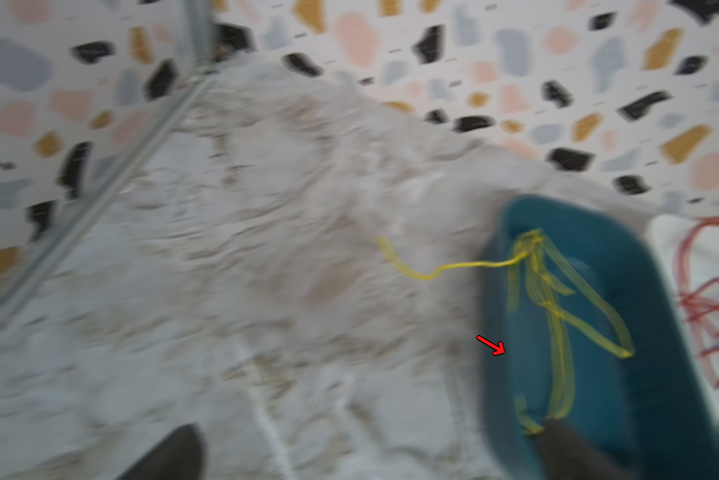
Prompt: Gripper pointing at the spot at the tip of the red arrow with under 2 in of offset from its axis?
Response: No

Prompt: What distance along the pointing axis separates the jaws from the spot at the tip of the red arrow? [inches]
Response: 5.2 in

